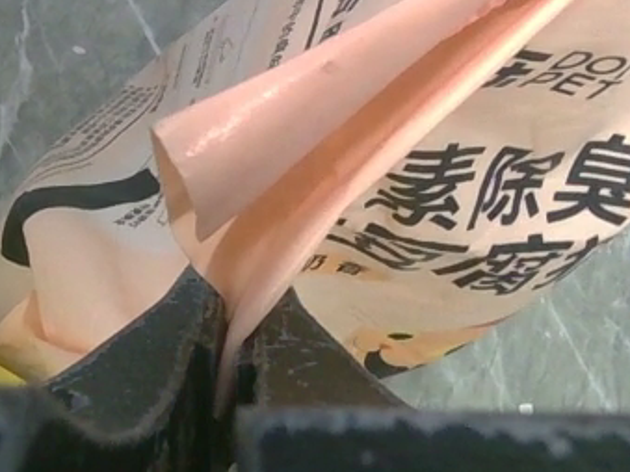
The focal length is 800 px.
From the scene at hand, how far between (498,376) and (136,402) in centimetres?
34.9

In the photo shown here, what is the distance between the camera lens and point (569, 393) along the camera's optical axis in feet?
1.389

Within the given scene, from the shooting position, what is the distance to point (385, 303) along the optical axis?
184 mm

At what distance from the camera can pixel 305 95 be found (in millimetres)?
98

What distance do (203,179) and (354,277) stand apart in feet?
0.272

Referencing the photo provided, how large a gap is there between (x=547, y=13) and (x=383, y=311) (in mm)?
93

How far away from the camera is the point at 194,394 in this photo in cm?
8.3

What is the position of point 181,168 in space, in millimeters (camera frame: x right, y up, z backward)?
(-16, 8, -93)

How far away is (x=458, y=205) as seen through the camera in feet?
0.541

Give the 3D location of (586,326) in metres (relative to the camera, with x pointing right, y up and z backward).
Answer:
(0.143, -0.047, -0.438)

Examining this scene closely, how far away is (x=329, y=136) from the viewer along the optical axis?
0.344 feet

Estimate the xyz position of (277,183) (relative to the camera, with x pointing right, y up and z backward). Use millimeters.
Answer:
(-5, 7, -108)

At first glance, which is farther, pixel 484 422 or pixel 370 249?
pixel 370 249

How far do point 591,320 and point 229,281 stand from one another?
36.7 centimetres

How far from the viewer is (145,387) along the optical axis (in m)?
0.082

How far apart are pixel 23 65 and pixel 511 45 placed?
0.275 metres

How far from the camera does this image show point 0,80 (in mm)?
326

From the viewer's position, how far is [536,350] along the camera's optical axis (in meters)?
0.419

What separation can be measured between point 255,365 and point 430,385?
0.308m
